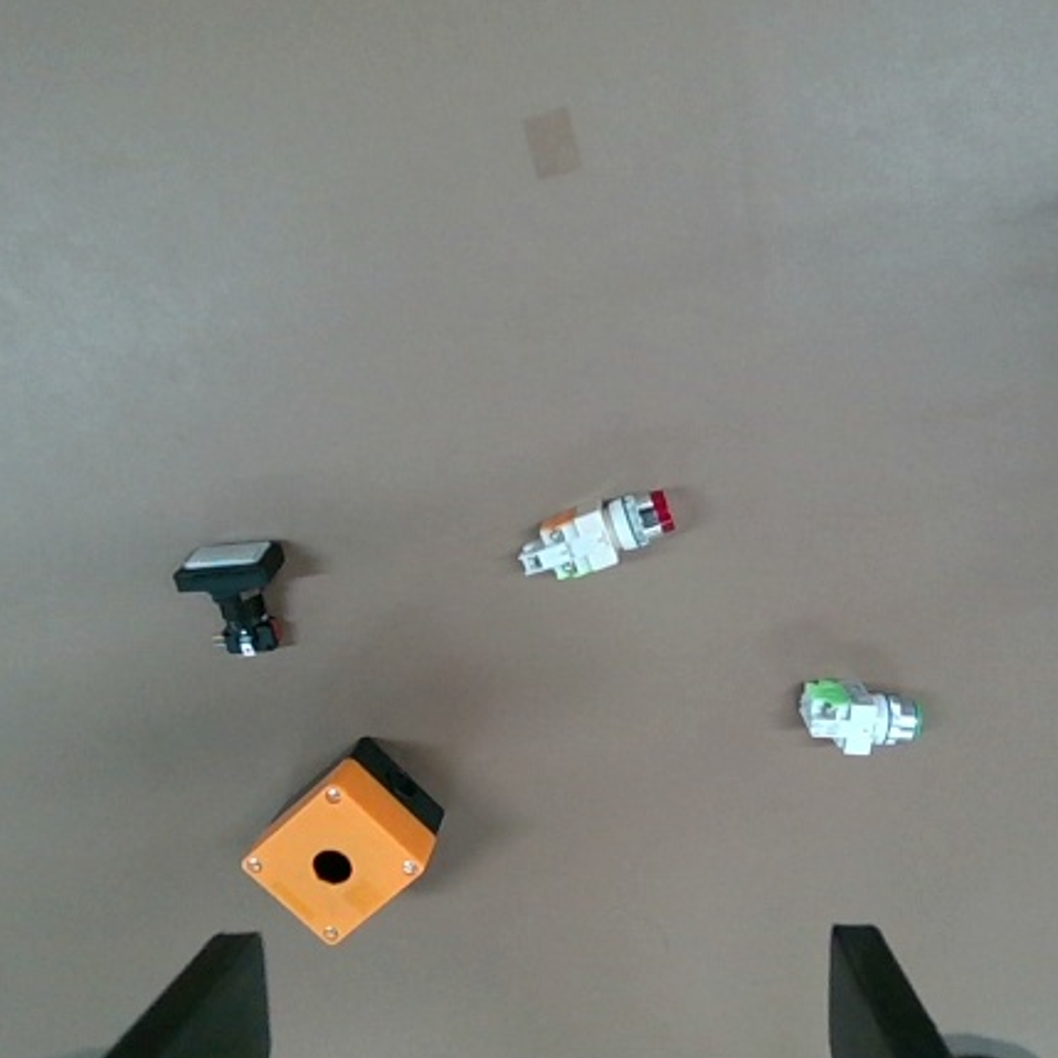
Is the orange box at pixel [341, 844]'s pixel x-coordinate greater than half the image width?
no

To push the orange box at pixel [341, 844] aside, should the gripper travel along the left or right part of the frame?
left

